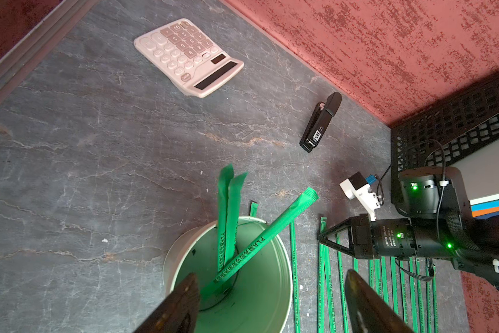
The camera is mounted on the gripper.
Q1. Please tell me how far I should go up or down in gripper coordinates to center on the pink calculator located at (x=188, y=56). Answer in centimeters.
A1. 10.2 cm up.

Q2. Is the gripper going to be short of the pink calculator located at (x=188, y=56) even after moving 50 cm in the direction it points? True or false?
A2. False.

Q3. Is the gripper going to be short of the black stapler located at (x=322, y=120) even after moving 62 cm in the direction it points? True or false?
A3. False.

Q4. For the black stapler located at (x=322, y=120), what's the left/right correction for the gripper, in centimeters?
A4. 11.4 cm to the right.

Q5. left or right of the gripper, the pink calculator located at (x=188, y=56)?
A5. Left.

